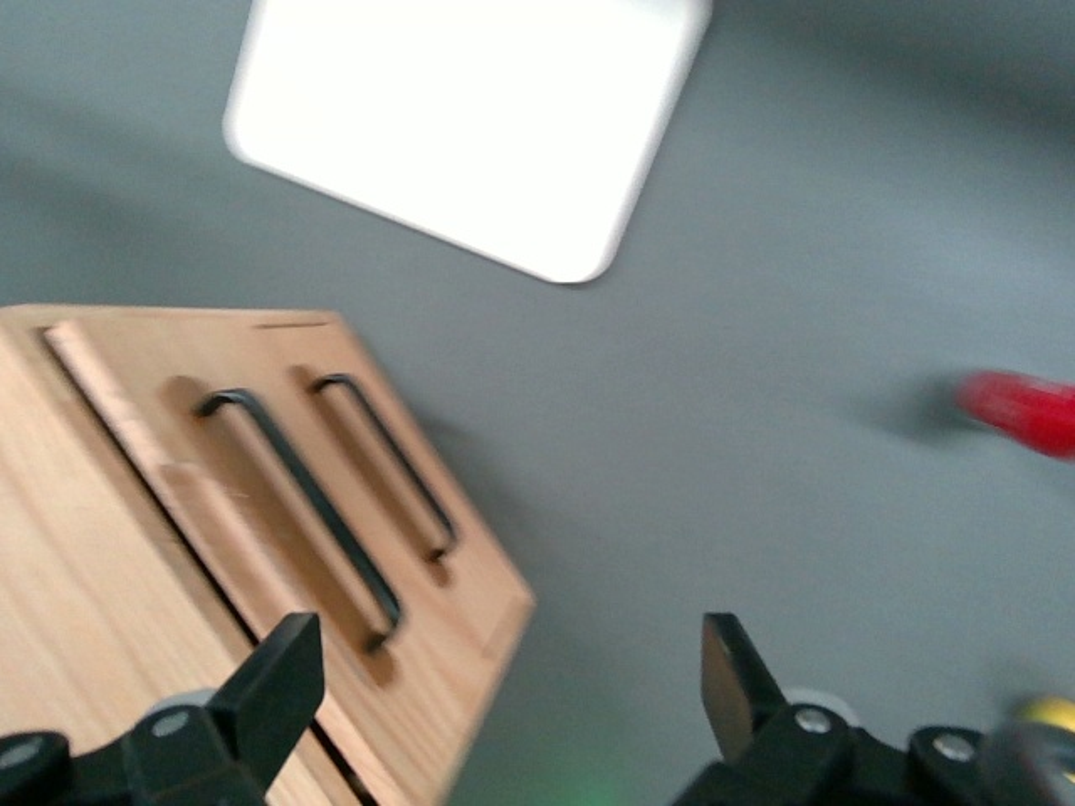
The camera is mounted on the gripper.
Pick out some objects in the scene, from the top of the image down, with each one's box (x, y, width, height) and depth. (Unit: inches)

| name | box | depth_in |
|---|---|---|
| white rectangular board | [223, 0, 488, 282] | 22.4 |
| wooden drawer cabinet | [0, 307, 532, 497] | 12.9 |
| red object | [957, 371, 118, 87] | 16.4 |

